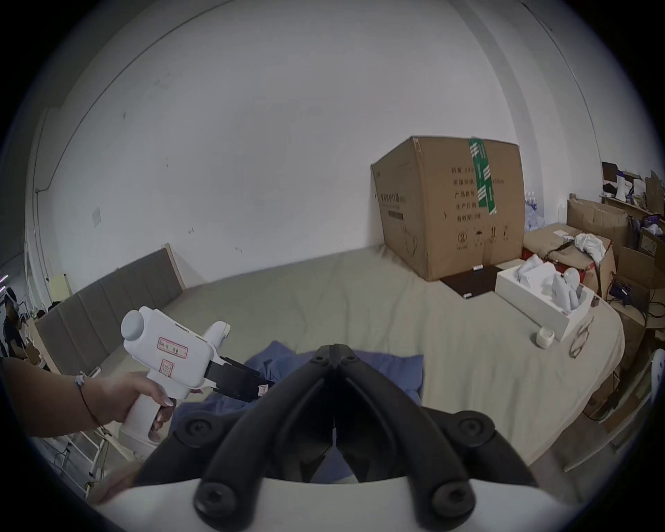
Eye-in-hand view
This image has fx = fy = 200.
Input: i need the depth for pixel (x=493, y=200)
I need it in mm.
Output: I'd estimate 538 mm.
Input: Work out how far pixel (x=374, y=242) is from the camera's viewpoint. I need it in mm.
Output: 1218 mm, roughly.
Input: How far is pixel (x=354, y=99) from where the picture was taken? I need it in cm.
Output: Looks like 91 cm.
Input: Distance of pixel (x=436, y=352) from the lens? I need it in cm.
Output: Close to 35 cm.
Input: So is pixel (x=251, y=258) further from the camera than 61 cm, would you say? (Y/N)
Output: Y
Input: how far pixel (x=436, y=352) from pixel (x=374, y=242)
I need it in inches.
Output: About 37 in.
